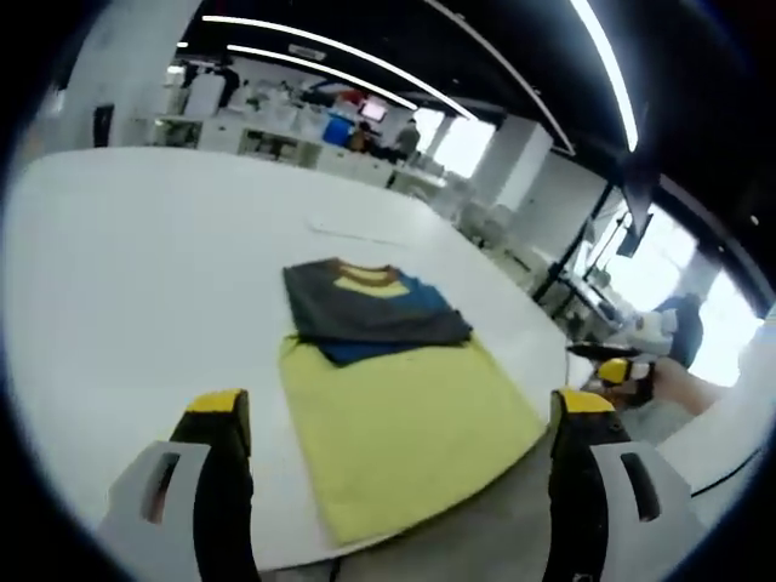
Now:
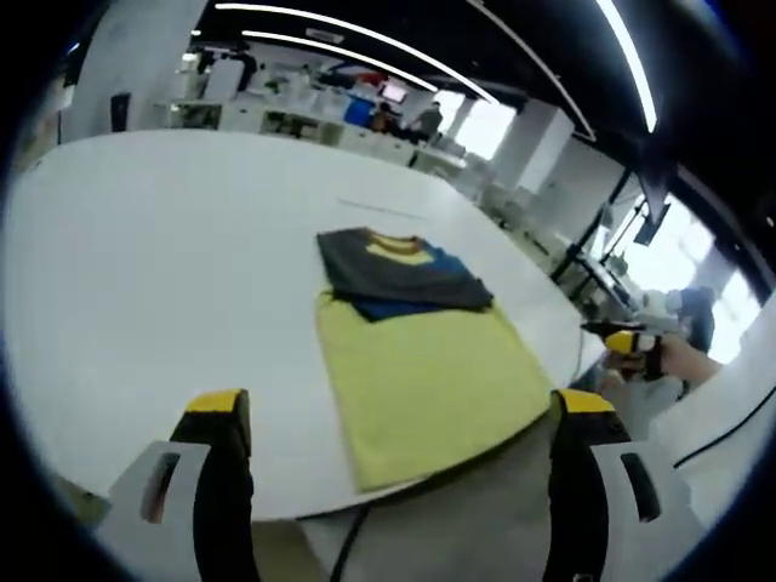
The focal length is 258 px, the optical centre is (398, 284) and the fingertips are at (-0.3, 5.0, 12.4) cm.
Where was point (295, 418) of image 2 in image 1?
[260, 474]
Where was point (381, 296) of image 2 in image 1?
[350, 338]
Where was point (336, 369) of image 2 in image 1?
[302, 422]
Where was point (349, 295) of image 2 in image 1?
[315, 338]
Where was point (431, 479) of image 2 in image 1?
[408, 529]
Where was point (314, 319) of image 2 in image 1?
[278, 366]
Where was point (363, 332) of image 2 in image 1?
[331, 379]
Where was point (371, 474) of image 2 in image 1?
[342, 529]
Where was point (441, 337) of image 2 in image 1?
[416, 380]
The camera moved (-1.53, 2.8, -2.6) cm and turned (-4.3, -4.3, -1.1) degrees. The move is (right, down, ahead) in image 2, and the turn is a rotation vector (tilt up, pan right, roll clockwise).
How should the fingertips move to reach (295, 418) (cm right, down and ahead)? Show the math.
In image 1: (260, 474)
Lens distortion: too large to triangulate
Depth ≈ 20.0 cm
Right of the camera ≈ -9.5 cm
Down from the camera ≈ 12.3 cm
From the fingertips = (right, down, depth) - fingertips = (-9.5, 12.3, 20.0) - (-0.3, 5.0, 12.4) = (-9.2, 7.3, 7.6) cm
Between the fingers? no
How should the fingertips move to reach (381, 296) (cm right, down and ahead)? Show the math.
In image 1: (350, 338)
Lens distortion: too large to triangulate
Depth ≈ 37.2 cm
Right of the camera = (x - centre x) * depth / focal length = (381 - 398) * 37.2 / 258 = -2.5 cm
Down from the camera = (y - centre y) * depth / focal length = (296 - 284) * 37.2 / 258 = 1.7 cm
From the fingertips = (right, down, depth) - fingertips = (-2.5, 1.7, 37.2) - (-0.3, 5.0, 12.4) = (-2.2, -3.3, 24.8) cm
Between the fingers? no
